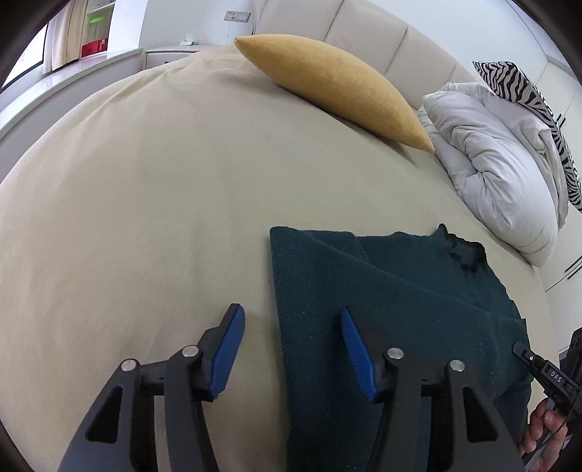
**What depth does the camera see the bed at 146,182 at, in inches?**
It's 5.5 in away.

**Length of the straight line joining pixel 112,161 and the bed at 146,182, in inches?**
It comes to 2.1 in.

**Pixel 210,92: more than 6 in from the lens or not?**
Yes.

**I want to know how far pixel 288,225 is from the camera. Use inches.**
Approximately 6.4 in.

**As seen in the photo, which lies farther from the camera: pixel 254,236 or pixel 190,113?**
Pixel 190,113 is the farther one.

**When you look at this photo, can you tell me which of the two, pixel 333,397 or pixel 149,186, is positioned farther away from the camera that took it?**
It would be pixel 149,186.

**Camera-to-pixel 112,161 range, in inches?**
5.4 in, roughly.

